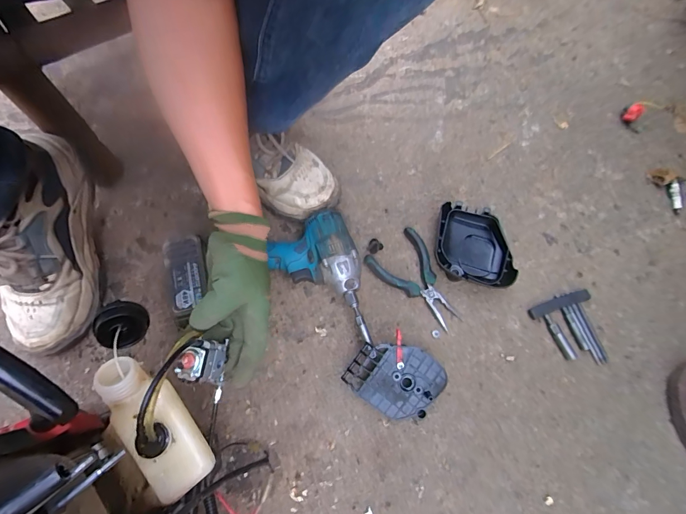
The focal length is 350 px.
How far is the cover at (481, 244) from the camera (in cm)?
51.7
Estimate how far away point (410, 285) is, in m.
0.49
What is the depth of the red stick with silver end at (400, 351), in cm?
43.6
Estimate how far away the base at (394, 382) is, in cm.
44.6
